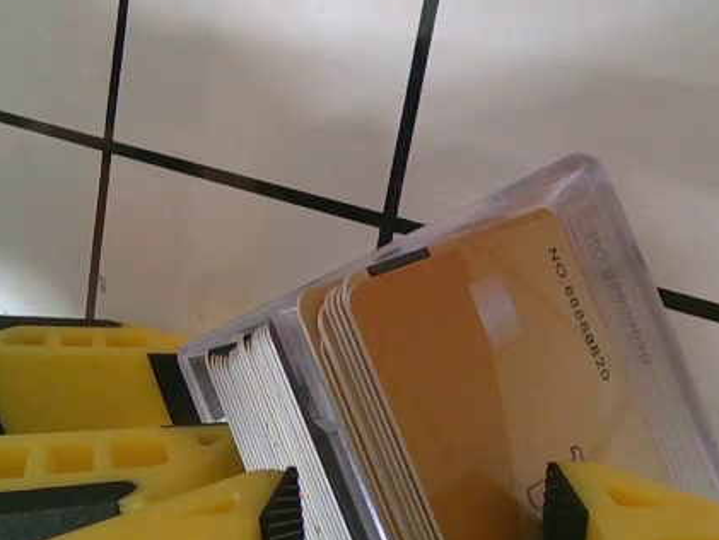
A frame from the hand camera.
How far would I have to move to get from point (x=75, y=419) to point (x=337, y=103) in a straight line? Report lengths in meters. Approximately 0.103 m
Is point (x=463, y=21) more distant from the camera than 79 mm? Yes
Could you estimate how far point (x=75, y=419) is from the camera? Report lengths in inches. Approximately 6.8 in
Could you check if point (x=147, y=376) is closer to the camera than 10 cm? No
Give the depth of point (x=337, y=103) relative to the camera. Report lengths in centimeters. Approximately 17.5 cm
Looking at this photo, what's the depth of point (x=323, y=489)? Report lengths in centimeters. Approximately 12.0 cm
